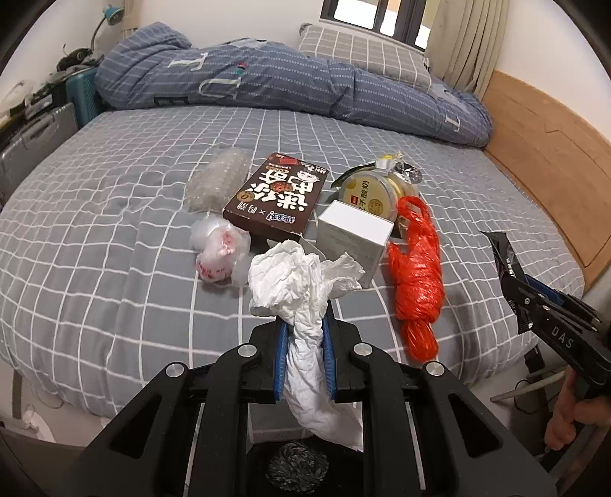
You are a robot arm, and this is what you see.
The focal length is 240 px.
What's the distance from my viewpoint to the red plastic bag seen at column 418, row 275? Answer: 20.8 cm
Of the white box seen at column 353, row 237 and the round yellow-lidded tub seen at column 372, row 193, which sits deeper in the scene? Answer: the round yellow-lidded tub
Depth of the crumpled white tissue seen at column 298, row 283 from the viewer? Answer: 9.6 cm
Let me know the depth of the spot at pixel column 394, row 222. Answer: 32.0 cm
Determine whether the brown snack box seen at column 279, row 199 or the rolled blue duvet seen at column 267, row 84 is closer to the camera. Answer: the brown snack box
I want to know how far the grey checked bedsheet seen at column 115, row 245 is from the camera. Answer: 22.3 cm
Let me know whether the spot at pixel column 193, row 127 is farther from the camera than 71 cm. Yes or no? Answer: no
